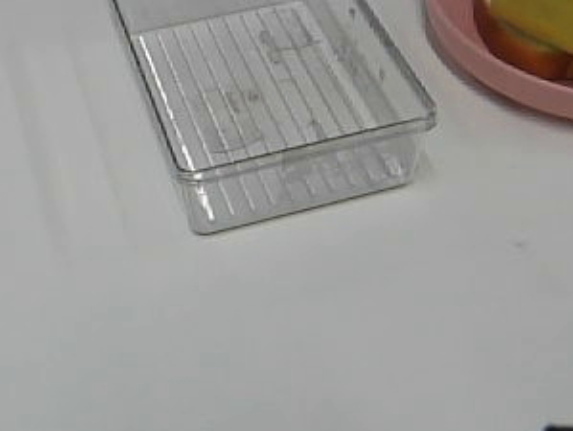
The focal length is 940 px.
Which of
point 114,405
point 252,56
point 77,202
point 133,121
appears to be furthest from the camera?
point 252,56

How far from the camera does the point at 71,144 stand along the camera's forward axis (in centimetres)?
51.6

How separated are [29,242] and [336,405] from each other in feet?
0.576

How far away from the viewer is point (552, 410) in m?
0.408

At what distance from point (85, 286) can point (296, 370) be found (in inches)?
4.36

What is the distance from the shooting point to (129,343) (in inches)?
16.83

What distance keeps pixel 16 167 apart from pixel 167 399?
17.0 centimetres

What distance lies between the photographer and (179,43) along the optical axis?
1.894 feet

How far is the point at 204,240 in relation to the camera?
47.1 centimetres

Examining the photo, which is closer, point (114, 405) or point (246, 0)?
point (114, 405)

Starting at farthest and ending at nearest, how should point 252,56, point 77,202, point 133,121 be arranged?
point 252,56 > point 133,121 > point 77,202

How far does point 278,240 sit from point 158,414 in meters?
0.114

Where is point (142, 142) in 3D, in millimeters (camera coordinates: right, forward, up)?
(-79, 518, 40)

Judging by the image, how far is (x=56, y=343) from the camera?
1.400ft

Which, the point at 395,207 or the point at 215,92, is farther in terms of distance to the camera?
the point at 215,92

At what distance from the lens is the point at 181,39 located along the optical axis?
0.580 metres

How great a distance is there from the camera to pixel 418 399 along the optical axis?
41.0 centimetres

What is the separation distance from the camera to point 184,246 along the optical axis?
46.8 centimetres

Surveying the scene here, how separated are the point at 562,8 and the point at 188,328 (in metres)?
0.268

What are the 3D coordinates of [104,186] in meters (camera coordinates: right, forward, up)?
(-0.096, 0.494, 0.015)

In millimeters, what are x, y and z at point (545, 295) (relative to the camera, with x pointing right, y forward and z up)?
(122, 451, -38)

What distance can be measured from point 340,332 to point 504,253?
0.314 feet

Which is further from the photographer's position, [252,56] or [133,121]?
[252,56]
